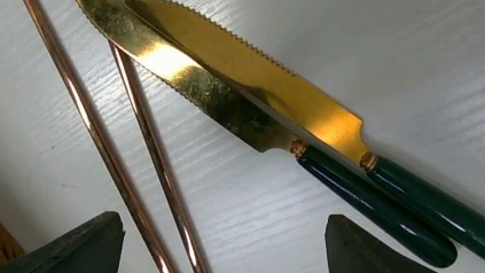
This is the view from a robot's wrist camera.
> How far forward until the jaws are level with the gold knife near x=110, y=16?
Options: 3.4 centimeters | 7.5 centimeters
7.5 centimeters
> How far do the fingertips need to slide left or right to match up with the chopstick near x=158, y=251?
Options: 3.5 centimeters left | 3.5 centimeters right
3.5 centimeters left
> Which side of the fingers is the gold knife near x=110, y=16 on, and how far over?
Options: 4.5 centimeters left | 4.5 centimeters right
4.5 centimeters left
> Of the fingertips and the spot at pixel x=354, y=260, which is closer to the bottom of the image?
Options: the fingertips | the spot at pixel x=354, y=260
the spot at pixel x=354, y=260
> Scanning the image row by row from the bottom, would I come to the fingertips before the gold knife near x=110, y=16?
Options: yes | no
yes
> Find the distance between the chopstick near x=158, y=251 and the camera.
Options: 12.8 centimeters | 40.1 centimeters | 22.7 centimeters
22.7 centimeters
